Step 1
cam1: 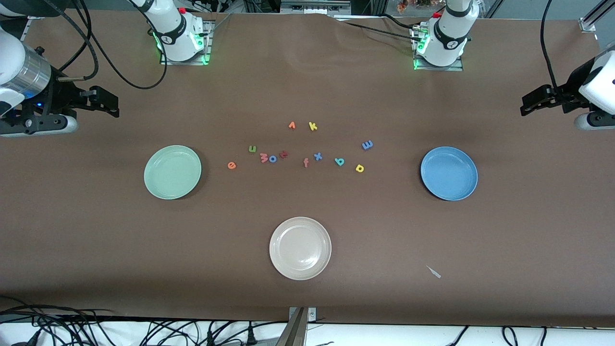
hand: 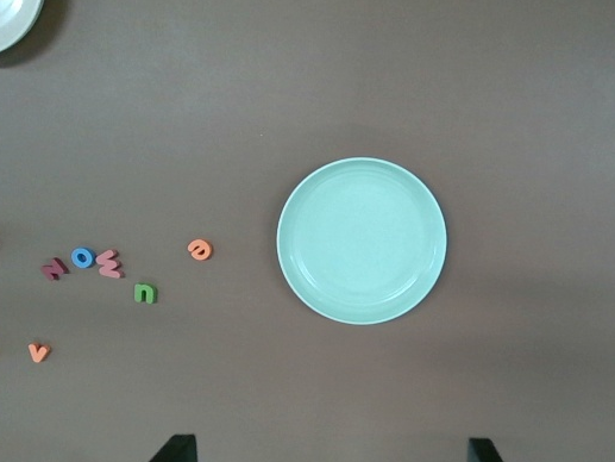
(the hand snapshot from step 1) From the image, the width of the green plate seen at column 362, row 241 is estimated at 0.20 m.
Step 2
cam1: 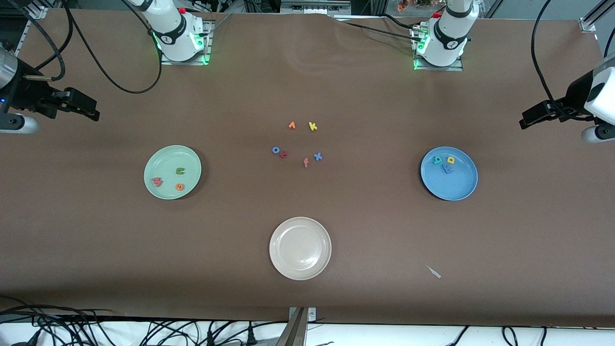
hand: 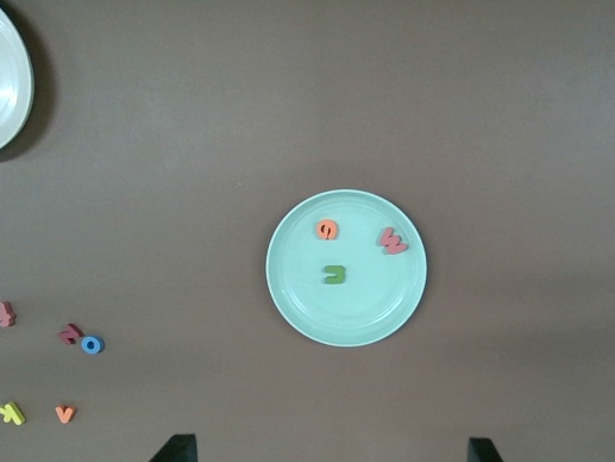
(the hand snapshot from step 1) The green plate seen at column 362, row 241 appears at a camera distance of 0.56 m.
